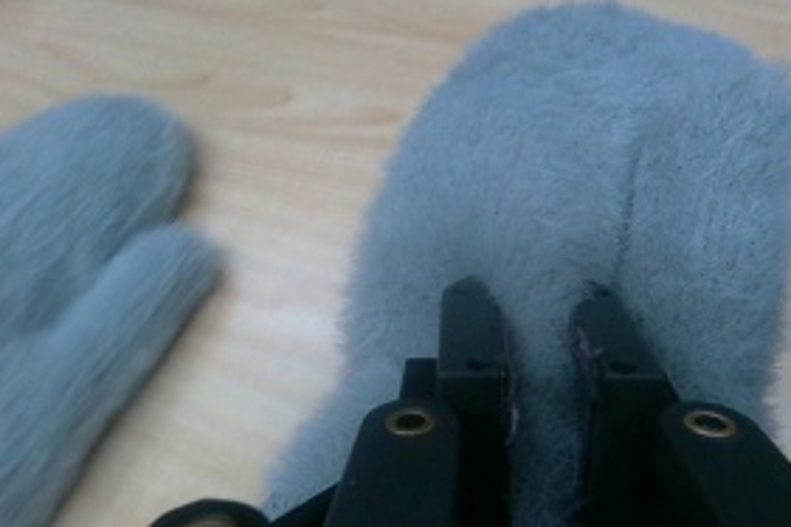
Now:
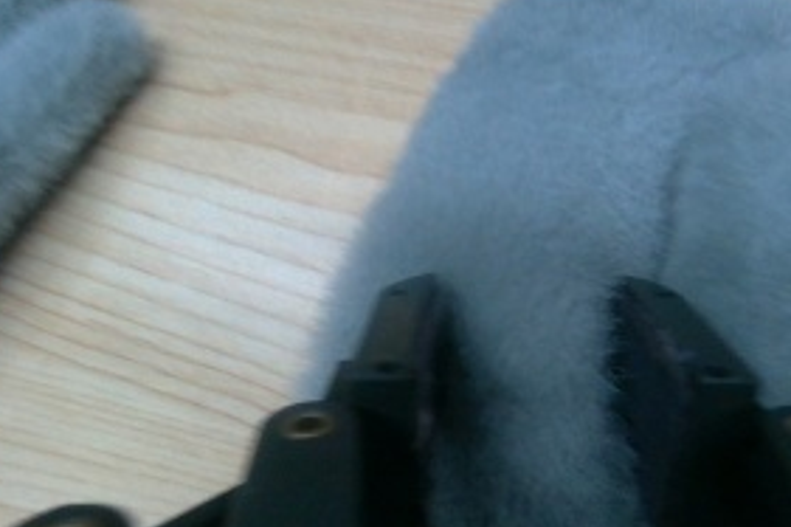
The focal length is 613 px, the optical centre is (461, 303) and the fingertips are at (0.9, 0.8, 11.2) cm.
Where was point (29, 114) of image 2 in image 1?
[121, 342]
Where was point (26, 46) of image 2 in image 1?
[125, 275]
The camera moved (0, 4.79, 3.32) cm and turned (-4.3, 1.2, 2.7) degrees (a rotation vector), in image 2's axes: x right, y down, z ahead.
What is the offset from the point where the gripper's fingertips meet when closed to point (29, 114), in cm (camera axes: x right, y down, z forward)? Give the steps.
Same point in image 1: (121, 342)
Lens distortion: small
With the camera's turn undone = (121, 342) rotated by (4.3, -1.2, -2.7) degrees = (106, 313)
Parallax in y = 313 − 114 = 199 px
Pixels from centre = 313 − 303 = 10 px
Depth = (focal length × move down − pixels from centre × move ahead) ÷ parallax = (613 × 4.79 − 10 × 3.32) ÷ 199 = (2936.27 − 33.2) ÷ 199 = 2903.07 ÷ 199 = 14.6 cm
Right of the camera = (x − centre x) × depth ÷ focal length = (29 − 461) × 14.6 ÷ 613 = -10.3 cm
Down from the camera = (y − centre y) × depth ÷ focal length = (114 − 303) × 14.6 ÷ 613 = -4.5 cm
From the fingertips = (right, down, depth) − fingertips = (-10.3, -4.5, 14.6) − (0.9, 0.8, 11.2) = (-11.2, -5.3, 3.4) cm
Between the fingers? no
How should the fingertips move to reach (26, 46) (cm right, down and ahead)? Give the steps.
Same point in image 1: (125, 275)
Lens distortion: small
With the camera's turn undone = (125, 275) rotated by (4.3, -1.2, -2.7) degrees = (104, 245)
Parallax in y = 245 − 46 = 199 px
Pixels from centre = 245 − 303 = -58 px
Depth = (focal length × move down − pixels from centre × move ahead) ÷ parallax = (613 × 4.79 − (-58) × 3.32) ÷ 199 = (2936.27 − (-192.56)) ÷ 199 = 3128.83 ÷ 199 = 15.7 cm
Right of the camera ≈ -11.3 cm
Down from the camera ≈ -6.6 cm
From the fingertips = (right, down, depth) − fingertips = (-11.3, -6.6, 15.7) − (0.9, 0.8, 11.2) = (-12.2, -7.4, 4.5) cm
Between the fingers? no
